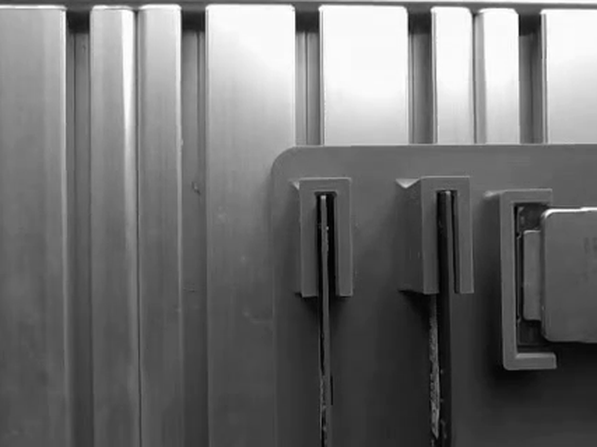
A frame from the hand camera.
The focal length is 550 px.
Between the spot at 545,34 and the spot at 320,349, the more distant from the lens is the spot at 545,34.
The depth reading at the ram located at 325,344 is 6.3 inches.
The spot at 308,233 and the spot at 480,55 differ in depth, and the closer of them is the spot at 308,233.
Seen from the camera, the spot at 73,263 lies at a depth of 7.5 inches.
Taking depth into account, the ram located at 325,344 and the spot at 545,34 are 5.4 inches apart.
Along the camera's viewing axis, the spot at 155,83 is 7.7 inches out.
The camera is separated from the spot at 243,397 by 7.3 inches.
